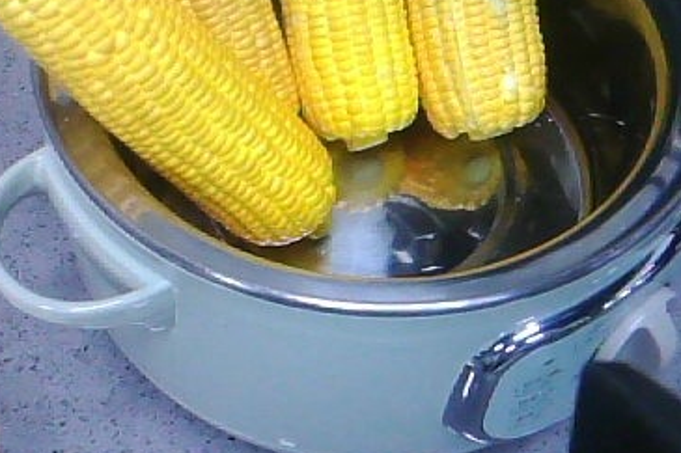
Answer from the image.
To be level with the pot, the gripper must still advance 132 mm.
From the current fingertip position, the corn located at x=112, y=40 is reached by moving 49 mm left, 14 mm up and 177 mm forward.
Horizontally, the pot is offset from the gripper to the right.
